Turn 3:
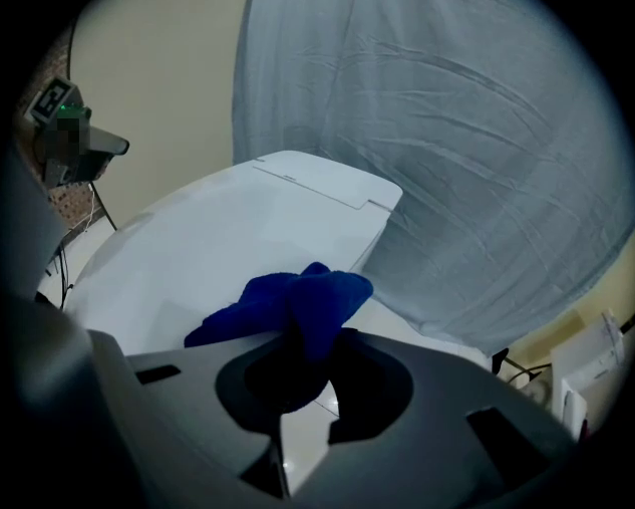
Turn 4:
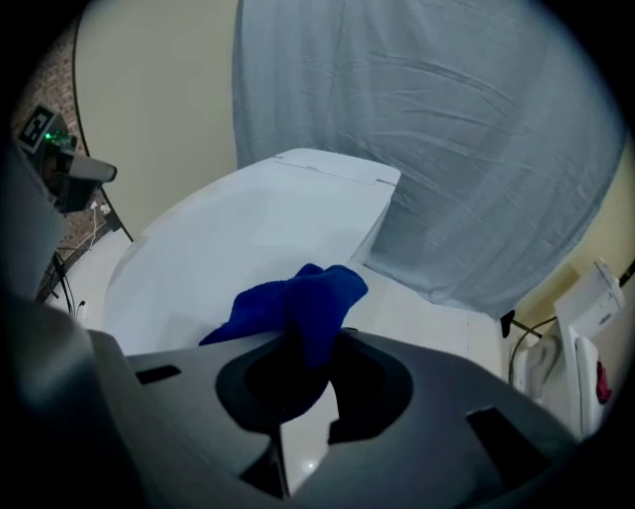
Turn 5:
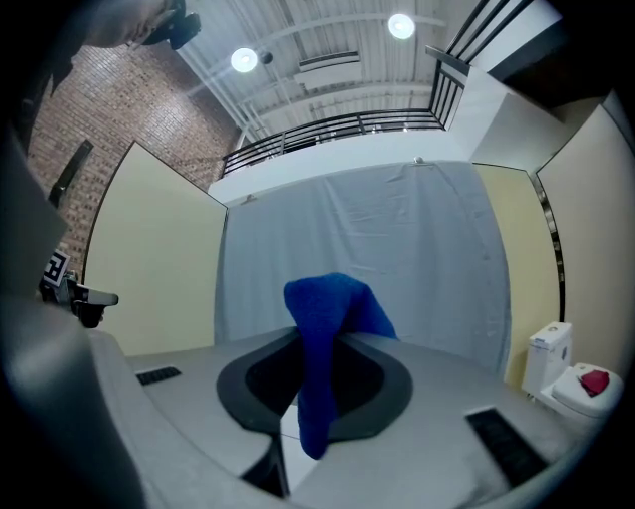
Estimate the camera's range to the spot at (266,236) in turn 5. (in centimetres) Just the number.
94.9
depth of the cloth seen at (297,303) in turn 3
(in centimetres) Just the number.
9.0
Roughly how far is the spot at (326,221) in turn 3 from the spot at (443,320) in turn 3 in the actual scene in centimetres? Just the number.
67.2
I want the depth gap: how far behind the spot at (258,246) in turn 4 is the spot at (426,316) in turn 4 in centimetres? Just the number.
44.0
